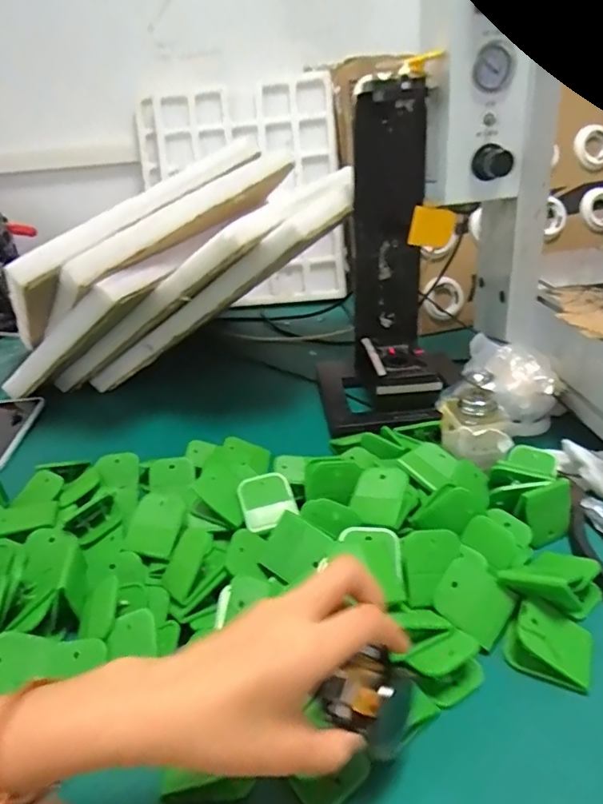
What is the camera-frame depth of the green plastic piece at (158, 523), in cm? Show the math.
Edges: (168, 493), (142, 557)
Real span parallel to the image plane ≈ 6.0 cm
Span in pixels = √((168 - 142)² + (557 - 493)²) = 69 px
Focal length ≈ 530 px
Distance = focal length · real span / span in pixels = 530 · 6.0 / 69 = 46.1 cm
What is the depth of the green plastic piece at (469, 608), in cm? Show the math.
Edges: (444, 572), (507, 623)
Real span parallel to the image plane ≈ 6.1 cm
Span in pixels = √((507 - 444)² + (623 - 572)²) = 81 px
Distance = focal length · real span / span in pixels = 530 · 6.1 / 81 = 39.9 cm
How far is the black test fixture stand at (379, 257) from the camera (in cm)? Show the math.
Edges: (356, 87), (393, 426)
Real span parallel to the image plane ≈ 41.0 cm
Span in pixels = √((393 - 356)² + (426 - 87)²) = 341 px
Distance = focal length · real span / span in pixels = 530 · 41.0 / 341 = 63.7 cm
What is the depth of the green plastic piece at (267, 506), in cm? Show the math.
Edges: (252, 476), (270, 530)
Real span parallel to the image plane ≈ 5.1 cm
Span in pixels = √((270 - 252)² + (530 - 476)²) = 57 px
Distance = focal length · real span / span in pixels = 530 · 5.1 / 57 = 47.4 cm
